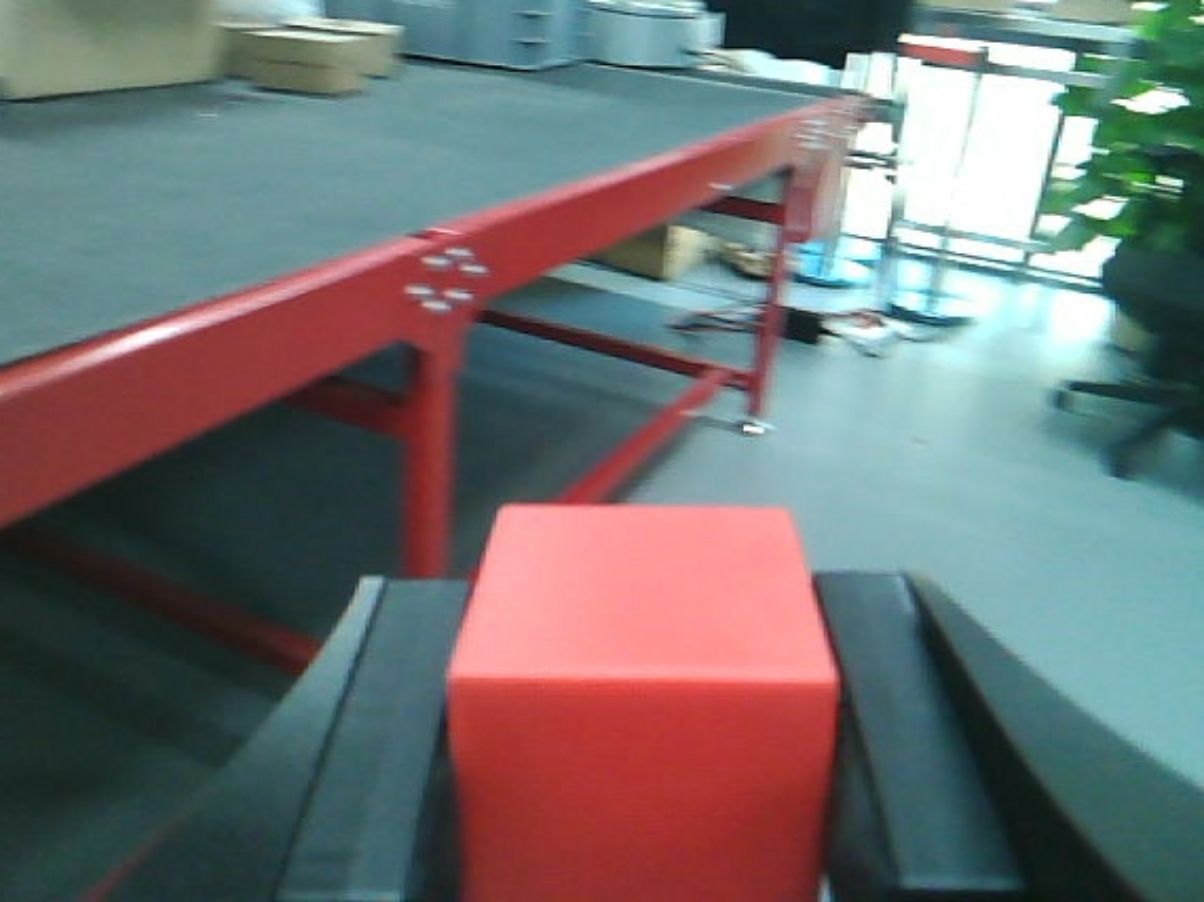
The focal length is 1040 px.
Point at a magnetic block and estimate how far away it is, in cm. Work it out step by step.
Position in the image: (643, 679)
Edges: (448, 703), (837, 703)
Span in the image = 837 - 448 = 389 px
Actual span ≈ 3.6 cm
Depth = focal length · actual span / span in the image = 1040 · 3.6 / 389 = 9.6 cm
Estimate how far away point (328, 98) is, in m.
1.33
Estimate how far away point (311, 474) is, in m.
2.30
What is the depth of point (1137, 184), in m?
2.85
